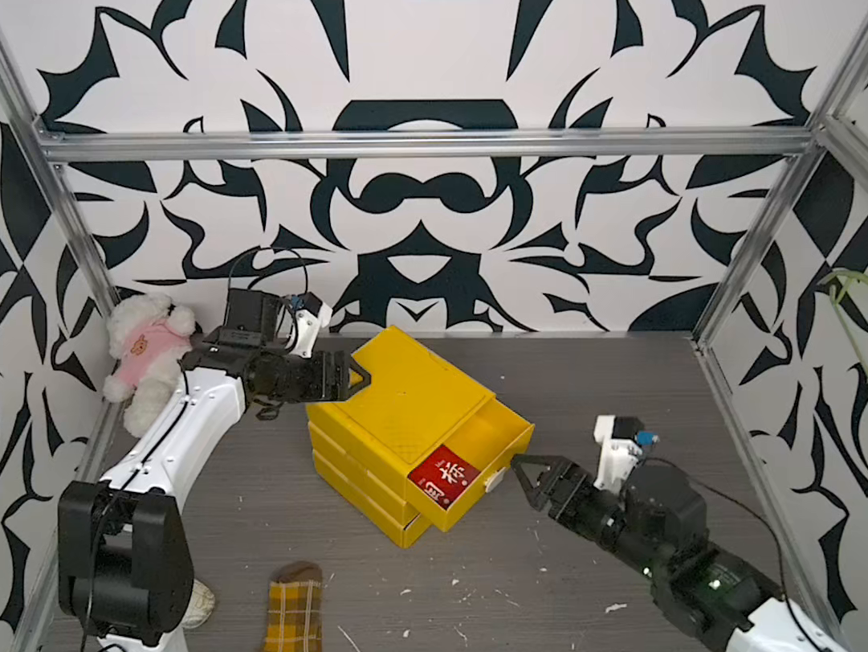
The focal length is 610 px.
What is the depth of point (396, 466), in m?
0.781
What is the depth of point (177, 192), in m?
1.022
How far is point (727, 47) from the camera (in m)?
0.853
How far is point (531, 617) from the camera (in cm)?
88.7
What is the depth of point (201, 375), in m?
0.631
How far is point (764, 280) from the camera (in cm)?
109.0
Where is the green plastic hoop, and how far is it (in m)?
(853, 277), 0.847 m
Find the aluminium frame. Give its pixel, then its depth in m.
(823, 141), 0.905 m
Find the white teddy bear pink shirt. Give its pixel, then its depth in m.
(148, 334), 1.093 m
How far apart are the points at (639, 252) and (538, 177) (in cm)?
26.3
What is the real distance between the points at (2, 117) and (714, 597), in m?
1.097
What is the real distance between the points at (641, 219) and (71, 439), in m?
1.075
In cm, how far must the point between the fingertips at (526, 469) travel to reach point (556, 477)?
9.6
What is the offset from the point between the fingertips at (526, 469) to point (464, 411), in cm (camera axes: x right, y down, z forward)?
-6.9, -7.1, 7.2
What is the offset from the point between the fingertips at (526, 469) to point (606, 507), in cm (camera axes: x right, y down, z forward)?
6.1, 2.8, -11.2
